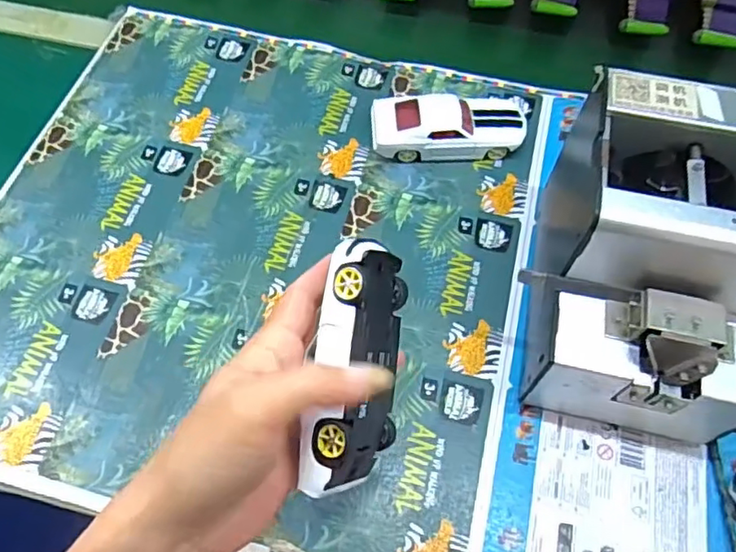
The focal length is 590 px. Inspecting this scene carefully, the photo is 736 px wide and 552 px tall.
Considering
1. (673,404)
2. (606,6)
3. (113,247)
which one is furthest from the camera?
(606,6)

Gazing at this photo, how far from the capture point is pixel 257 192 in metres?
0.50

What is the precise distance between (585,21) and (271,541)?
608mm

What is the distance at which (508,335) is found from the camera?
0.44 m

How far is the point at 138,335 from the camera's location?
430mm

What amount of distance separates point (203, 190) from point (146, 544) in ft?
1.02

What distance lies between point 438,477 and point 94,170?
1.232ft

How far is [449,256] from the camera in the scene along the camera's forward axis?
18.57 inches

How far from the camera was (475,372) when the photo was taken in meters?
0.42

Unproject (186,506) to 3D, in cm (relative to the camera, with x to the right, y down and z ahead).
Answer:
(-7.5, 9.5, 23.9)

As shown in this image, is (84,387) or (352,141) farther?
(352,141)

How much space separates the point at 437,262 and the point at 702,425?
21.2 centimetres

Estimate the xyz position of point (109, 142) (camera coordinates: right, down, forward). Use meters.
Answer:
(-0.229, -0.118, 0.517)

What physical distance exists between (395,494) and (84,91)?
45.6 cm

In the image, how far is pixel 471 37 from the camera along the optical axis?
663 mm

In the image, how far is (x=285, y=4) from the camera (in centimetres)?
66.4

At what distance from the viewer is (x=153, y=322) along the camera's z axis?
43.4 centimetres

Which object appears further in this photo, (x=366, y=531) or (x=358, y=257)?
(x=366, y=531)

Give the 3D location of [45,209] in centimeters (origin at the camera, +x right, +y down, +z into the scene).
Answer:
(-26.7, -5.5, 48.0)

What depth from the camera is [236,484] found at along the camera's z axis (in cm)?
24.8

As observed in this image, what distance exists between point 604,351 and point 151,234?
0.35 meters

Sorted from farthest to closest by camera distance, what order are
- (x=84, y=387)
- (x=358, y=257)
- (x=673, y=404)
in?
1. (x=84, y=387)
2. (x=673, y=404)
3. (x=358, y=257)

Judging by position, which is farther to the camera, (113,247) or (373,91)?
(373,91)
